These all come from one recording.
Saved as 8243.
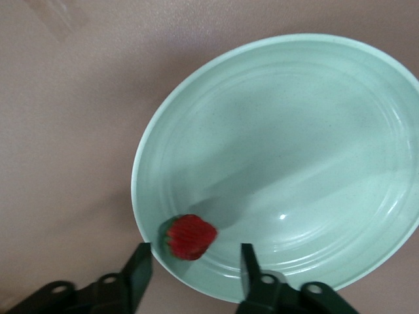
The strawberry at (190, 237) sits 17 cm from the camera.
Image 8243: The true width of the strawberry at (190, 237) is 3 cm.
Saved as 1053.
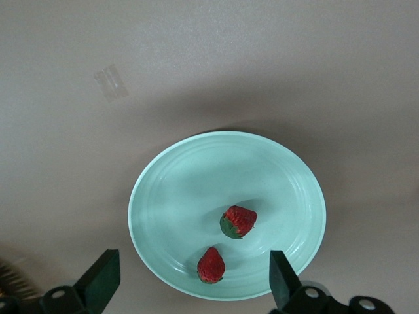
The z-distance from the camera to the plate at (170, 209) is 27 cm.
